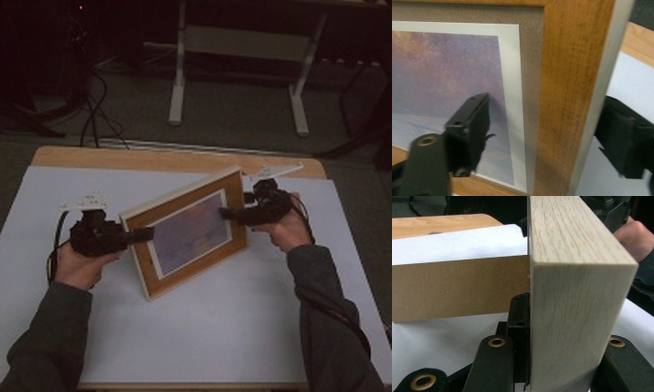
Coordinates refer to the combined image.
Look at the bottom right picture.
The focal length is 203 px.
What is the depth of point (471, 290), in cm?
19.9
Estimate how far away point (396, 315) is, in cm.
21.5
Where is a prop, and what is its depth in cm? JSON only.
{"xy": [451, 287], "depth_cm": 20.0}
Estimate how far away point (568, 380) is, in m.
0.073
